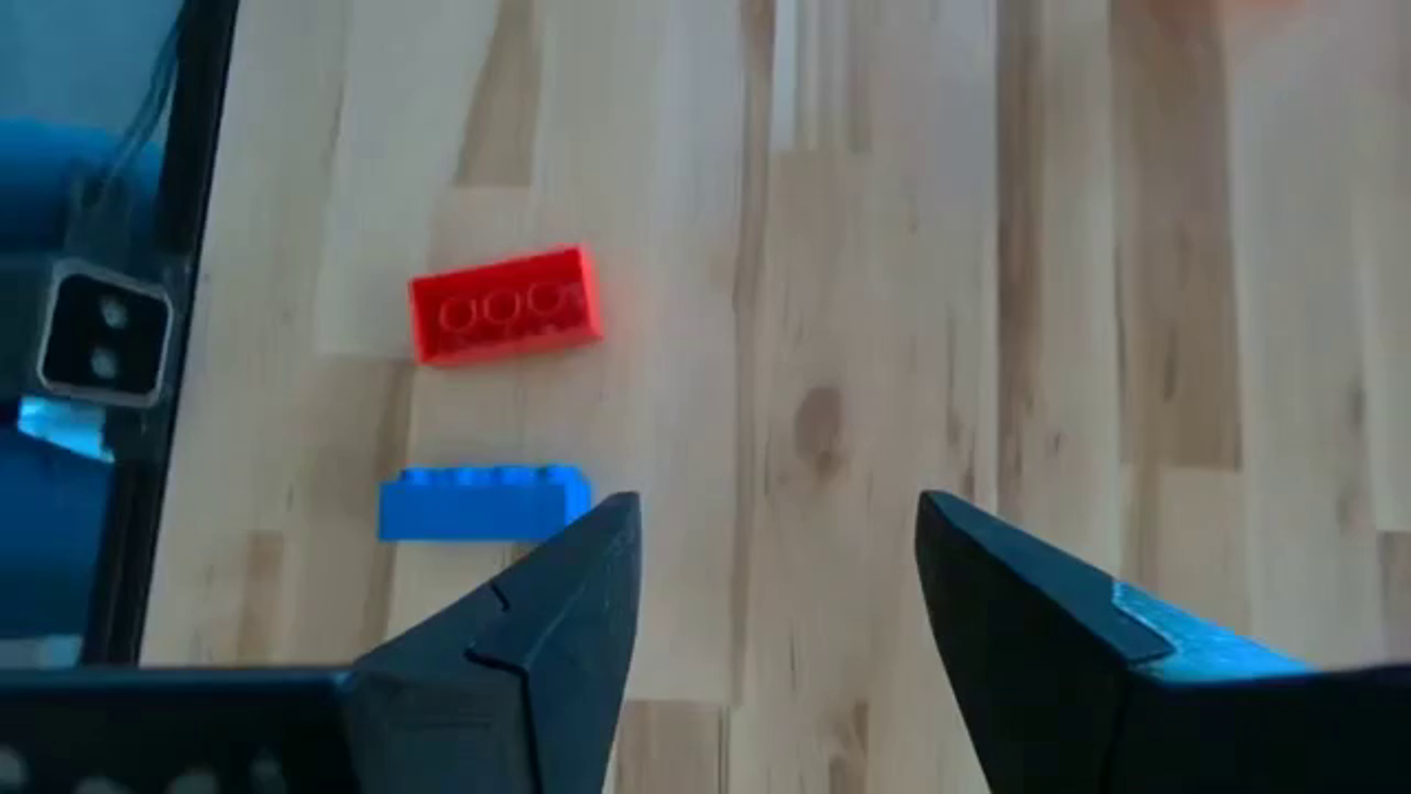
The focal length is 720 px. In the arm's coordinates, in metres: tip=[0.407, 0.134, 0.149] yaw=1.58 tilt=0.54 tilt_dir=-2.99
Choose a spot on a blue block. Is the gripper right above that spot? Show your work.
Blue block: at (479, 506)
Where the gripper would land: (782, 524)
Offset right in the picture ≈ -0.098 m
Offset up in the picture ≈ 0.006 m
Picture right, in the arm's axes = (cos(yaw), sin(yaw)) = (cos(1.58), sin(1.58)) = (-0.009, 1.000)
Picture up, in the arm's axes = (-sin(yaw), cos(yaw)) = (-1.000, -0.009)
Move = offset right × picture right + offset up × picture up = -0.098 × (-0.009, 1.000) + 0.006 × (-1.000, -0.009) = (-0.005, -0.098) m
Goal = tip + move = (0.407, 0.134) + (-0.005, -0.098) = (0.402, 0.036) m
Length of the move = √((-0.005)² + (-0.098)²) = 0.098 m
Lined up (within 0.02 m)? 0.098 ≥ 0.02, so no
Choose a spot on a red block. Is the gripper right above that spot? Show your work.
Red block: at (505, 307)
Where the gripper would land: (782, 524)
Offset right in the picture ≈ -0.095 m
Offset up in the picture ≈ 0.075 m
Picture right, in the arm's axes = (cos(yaw), sin(yaw)) = (cos(1.58), sin(1.58)) = (-0.009, 1.000)
Picture up, in the arm's axes = (-sin(yaw), cos(yaw)) = (-1.000, -0.009)
Move = offset right × picture right + offset up × picture up = -0.095 × (-0.009, 1.000) + 0.075 × (-1.000, -0.009) = (-0.074, -0.096) m
Goal = tip + move = (0.407, 0.134) + (-0.074, -0.096) = (0.333, 0.038) m
Length of the move = √((-0.074)² + (-0.096)²) = 0.121 m
Lined up (within 0.02 m)? 0.121 ≥ 0.02, so no
